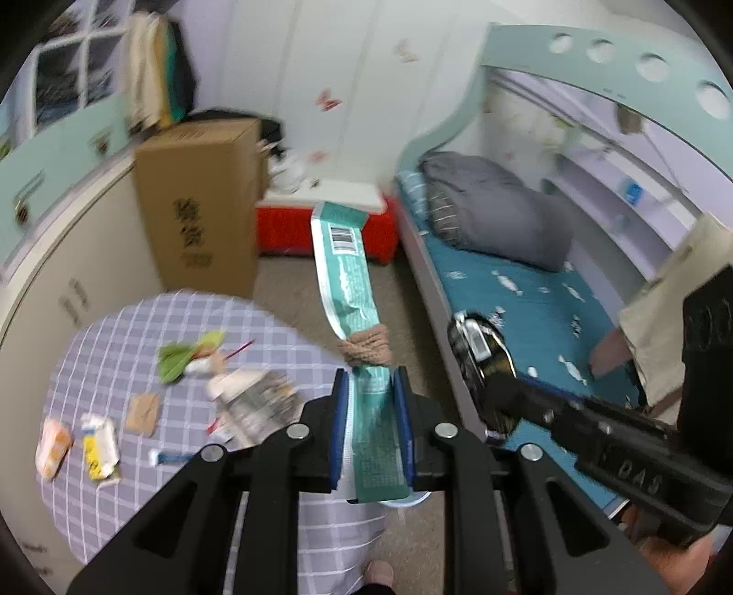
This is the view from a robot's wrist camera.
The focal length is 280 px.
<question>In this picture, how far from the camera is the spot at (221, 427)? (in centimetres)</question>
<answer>approximately 31.6 cm</answer>
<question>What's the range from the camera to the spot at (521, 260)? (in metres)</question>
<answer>approximately 1.341 m</answer>
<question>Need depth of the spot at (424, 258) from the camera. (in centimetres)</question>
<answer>approximately 123.7 cm</answer>
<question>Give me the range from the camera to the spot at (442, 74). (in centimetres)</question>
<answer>approximately 114.2 cm</answer>
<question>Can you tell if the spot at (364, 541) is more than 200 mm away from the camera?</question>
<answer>yes</answer>
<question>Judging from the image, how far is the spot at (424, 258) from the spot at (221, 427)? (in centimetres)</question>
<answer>approximately 109.2 cm</answer>
